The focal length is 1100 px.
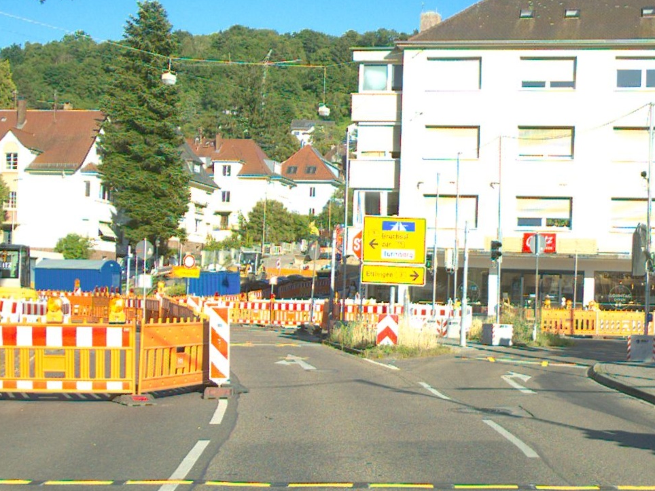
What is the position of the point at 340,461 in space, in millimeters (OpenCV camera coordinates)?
(118, 1876, 9980)

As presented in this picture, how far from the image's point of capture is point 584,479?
361 inches

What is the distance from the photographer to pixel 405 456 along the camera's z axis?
10.3 m

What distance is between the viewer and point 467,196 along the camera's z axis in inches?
1942

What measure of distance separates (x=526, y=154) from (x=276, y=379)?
3121cm

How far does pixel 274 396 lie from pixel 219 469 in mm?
7118

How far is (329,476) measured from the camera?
9.30m

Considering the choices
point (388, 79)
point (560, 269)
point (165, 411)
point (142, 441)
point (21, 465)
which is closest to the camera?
point (21, 465)

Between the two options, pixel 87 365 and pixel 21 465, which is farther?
pixel 87 365

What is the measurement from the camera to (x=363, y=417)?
13.5m

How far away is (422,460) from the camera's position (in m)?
10.1

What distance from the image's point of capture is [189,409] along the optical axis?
14557 millimetres

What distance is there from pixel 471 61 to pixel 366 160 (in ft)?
21.1

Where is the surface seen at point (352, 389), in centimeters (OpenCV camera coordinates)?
(42, 224, 1786)

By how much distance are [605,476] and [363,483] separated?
2.19m

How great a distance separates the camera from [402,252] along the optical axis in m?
29.1

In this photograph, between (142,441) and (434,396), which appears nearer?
(142,441)

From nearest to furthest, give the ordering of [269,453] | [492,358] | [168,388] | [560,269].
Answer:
[269,453]
[168,388]
[492,358]
[560,269]

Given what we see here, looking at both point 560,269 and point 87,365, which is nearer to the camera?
point 87,365

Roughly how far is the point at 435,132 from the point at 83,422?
126 feet

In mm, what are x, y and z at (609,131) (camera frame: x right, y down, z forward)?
(12394, -4808, 47603)

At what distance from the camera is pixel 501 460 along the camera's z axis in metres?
10.1

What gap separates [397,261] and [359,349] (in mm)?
2733
